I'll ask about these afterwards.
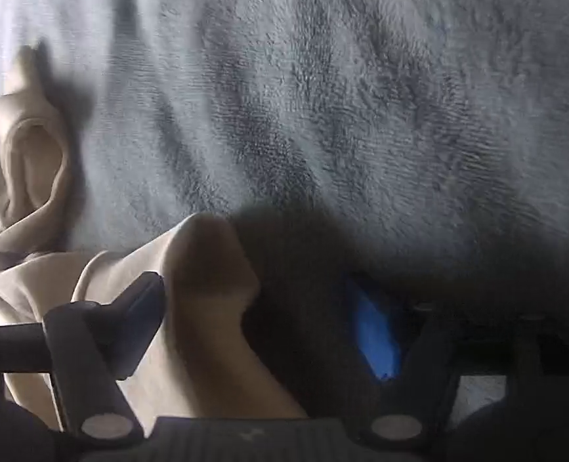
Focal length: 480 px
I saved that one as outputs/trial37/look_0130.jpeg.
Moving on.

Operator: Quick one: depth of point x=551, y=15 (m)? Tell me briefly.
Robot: From the viewpoint of this photo, point x=551, y=15 is 0.088m away.
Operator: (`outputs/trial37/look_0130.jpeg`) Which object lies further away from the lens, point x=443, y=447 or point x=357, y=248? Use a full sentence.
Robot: Out of point x=443, y=447 and point x=357, y=248, the one further from the camera is point x=357, y=248.
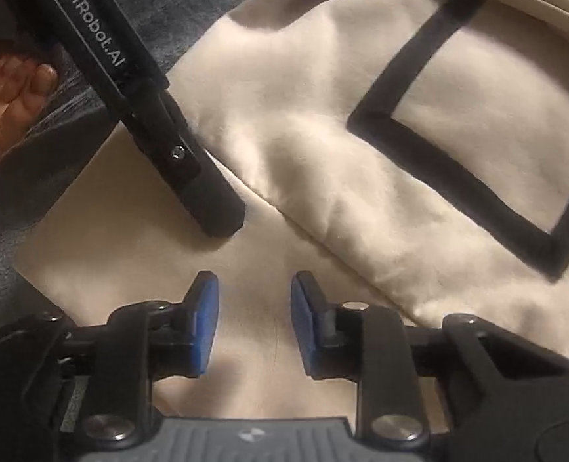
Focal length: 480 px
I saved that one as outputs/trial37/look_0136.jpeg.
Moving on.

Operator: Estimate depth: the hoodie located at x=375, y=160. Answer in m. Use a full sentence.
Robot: Measured from the camera, the hoodie located at x=375, y=160 is 0.204m away.
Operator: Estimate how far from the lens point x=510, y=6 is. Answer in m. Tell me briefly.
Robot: The photo places point x=510, y=6 at a depth of 0.221m.
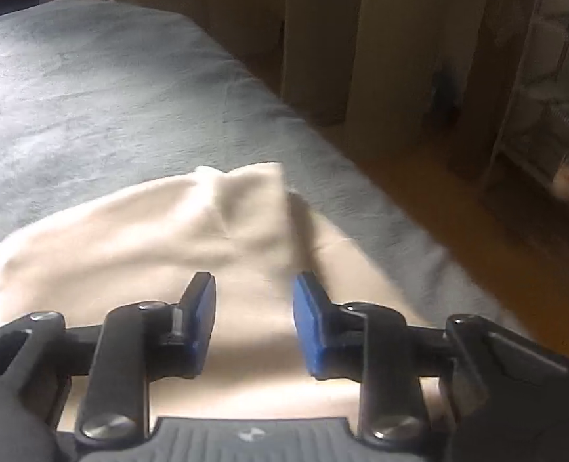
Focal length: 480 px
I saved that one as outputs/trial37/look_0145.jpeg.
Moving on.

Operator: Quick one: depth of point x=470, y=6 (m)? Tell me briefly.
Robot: The range from the camera to point x=470, y=6 is 1.157m.
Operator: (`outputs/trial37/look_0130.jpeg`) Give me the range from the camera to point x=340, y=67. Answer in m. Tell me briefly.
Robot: The distance between the lens and point x=340, y=67 is 0.129m.
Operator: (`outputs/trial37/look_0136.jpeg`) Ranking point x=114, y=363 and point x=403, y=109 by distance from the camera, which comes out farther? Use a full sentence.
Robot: Comparing how far point x=114, y=363 and point x=403, y=109 are from the camera, the farther is point x=403, y=109.
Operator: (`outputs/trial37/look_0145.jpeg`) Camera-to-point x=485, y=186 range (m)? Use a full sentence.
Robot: Relative to the camera, point x=485, y=186 sits at a depth of 1.217m.
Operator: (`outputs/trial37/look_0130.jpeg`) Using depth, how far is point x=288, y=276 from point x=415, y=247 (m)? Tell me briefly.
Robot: The estimated distance from point x=415, y=247 to point x=288, y=276 is 0.045m.
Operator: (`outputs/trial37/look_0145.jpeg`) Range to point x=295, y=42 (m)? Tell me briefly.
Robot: The range from the camera to point x=295, y=42 is 1.237m.
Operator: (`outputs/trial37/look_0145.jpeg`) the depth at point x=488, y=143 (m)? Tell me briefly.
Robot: The estimated depth of point x=488, y=143 from the camera is 1.229m.
